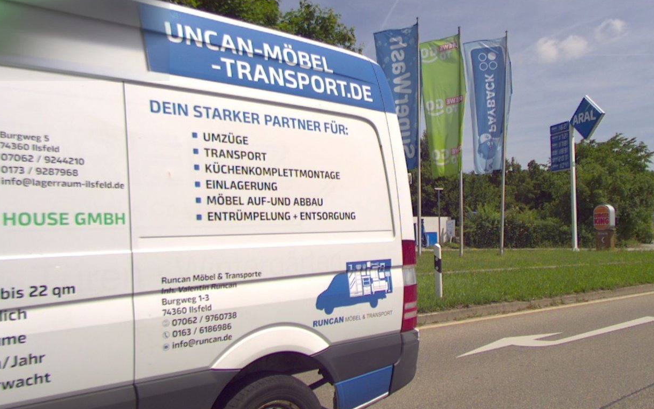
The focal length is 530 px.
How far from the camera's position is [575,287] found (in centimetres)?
1096

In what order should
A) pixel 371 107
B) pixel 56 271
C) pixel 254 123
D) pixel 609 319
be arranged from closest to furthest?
pixel 56 271 < pixel 254 123 < pixel 371 107 < pixel 609 319

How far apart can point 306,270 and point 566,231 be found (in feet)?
119

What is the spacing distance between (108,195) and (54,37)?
0.69m

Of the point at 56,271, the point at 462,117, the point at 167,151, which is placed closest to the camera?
the point at 56,271

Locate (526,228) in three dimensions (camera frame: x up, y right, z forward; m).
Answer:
(-1.53, 13.35, 34.95)

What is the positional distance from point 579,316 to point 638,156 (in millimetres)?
47168

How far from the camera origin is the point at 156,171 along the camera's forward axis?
2581mm

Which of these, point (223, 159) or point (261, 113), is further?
point (261, 113)

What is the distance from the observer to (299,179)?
305cm

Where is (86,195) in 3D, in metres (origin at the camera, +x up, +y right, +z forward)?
(0.04, -1.05, 2.37)

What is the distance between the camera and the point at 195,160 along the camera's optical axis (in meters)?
2.68

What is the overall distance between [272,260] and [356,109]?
1.14m

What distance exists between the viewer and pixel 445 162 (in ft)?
75.8

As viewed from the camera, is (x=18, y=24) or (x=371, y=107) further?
(x=371, y=107)

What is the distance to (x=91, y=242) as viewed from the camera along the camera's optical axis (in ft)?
7.76

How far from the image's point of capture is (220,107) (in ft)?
9.33

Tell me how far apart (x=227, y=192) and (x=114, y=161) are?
57cm

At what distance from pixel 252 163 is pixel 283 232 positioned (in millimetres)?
401

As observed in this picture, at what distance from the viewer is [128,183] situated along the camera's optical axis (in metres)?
2.47

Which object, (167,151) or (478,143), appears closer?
(167,151)

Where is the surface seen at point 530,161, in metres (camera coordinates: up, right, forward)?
(4.52, 22.34, 57.56)

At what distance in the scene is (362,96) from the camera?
11.2 ft
